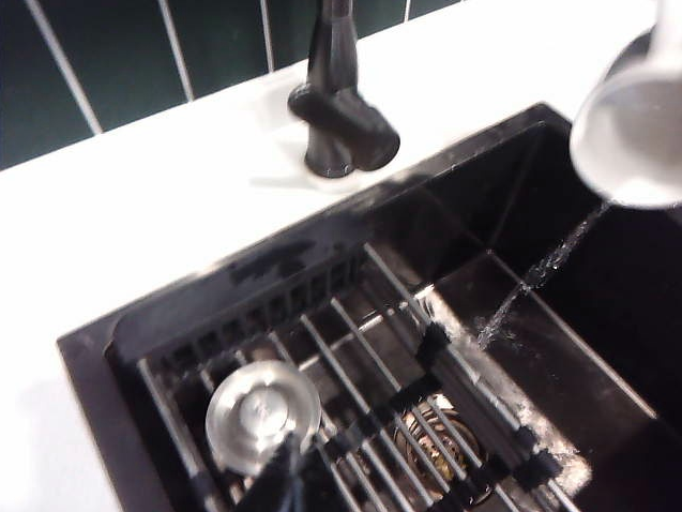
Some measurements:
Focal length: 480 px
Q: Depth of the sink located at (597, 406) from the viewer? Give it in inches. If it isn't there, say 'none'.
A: 20.8 inches
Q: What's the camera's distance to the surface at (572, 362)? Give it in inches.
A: 22.0 inches
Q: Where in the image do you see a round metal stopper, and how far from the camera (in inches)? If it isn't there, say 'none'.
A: (262, 410), 14.6 inches
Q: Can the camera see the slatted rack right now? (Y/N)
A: Y
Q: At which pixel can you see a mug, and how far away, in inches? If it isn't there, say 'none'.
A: (635, 139), 12.7 inches
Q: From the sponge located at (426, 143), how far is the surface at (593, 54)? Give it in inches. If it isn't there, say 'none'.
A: none
